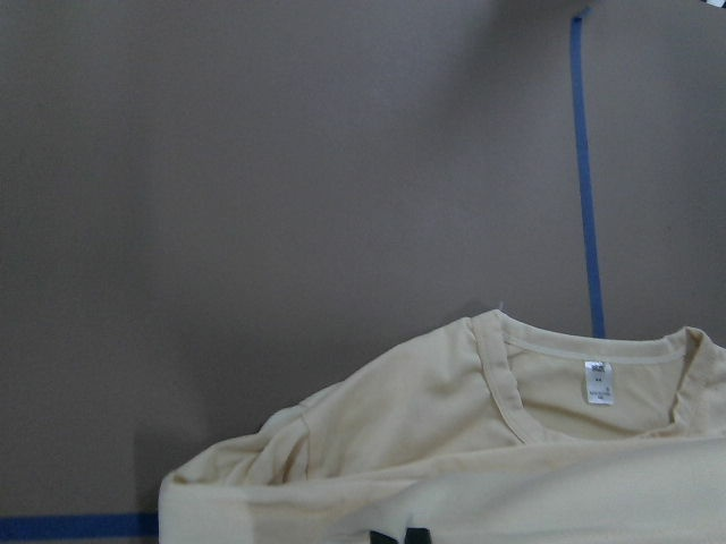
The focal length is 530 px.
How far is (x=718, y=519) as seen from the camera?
11.03 inches

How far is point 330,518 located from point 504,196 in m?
0.224

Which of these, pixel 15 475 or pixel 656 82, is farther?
pixel 656 82

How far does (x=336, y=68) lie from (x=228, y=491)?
25.1 centimetres

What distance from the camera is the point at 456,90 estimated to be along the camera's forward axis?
14.09 inches

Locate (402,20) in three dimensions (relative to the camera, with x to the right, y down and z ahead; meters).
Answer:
(0.026, -0.172, 0.356)

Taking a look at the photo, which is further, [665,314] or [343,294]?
[665,314]

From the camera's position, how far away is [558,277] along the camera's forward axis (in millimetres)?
352

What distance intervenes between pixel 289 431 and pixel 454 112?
0.229 metres

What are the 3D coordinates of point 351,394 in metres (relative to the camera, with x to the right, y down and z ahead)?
(-0.007, 0.065, 0.284)

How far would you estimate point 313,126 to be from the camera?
0.319 meters

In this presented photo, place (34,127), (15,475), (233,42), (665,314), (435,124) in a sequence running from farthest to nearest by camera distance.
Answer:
(665,314) → (435,124) → (233,42) → (34,127) → (15,475)

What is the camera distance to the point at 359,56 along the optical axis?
339 millimetres

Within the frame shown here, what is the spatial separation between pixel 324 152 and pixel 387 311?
0.103 m

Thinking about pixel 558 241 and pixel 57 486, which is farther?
pixel 558 241

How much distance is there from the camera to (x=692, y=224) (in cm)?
40.0

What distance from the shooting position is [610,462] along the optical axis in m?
0.275

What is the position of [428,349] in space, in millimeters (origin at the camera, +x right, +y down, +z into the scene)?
(37, 43, 306)

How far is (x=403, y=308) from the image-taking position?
0.313m

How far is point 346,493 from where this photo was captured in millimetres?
268

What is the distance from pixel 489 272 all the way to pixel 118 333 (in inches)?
8.55

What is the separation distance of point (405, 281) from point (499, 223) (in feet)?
0.262

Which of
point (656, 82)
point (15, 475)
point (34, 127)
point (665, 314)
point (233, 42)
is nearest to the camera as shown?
point (15, 475)
